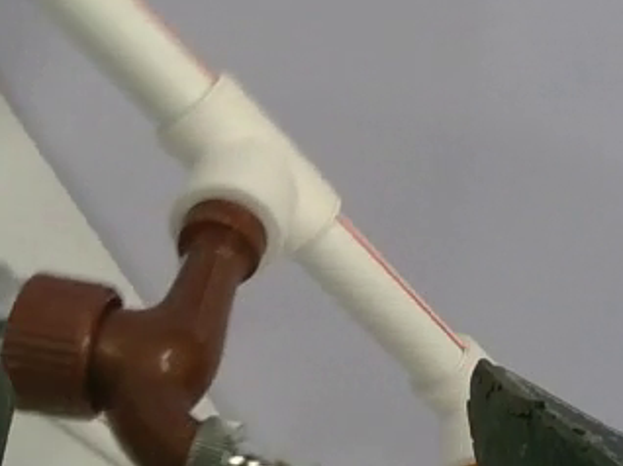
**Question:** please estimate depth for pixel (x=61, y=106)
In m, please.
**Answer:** Looks like 0.799m.

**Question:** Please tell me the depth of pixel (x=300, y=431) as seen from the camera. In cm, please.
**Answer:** 80.8cm.

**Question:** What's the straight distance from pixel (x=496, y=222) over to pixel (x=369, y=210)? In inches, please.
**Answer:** About 4.5in.

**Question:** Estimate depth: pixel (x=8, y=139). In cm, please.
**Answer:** It's 78.1cm away.

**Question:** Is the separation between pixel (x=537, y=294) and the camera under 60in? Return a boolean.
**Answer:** true

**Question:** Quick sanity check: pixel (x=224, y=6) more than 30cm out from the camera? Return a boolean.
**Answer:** true

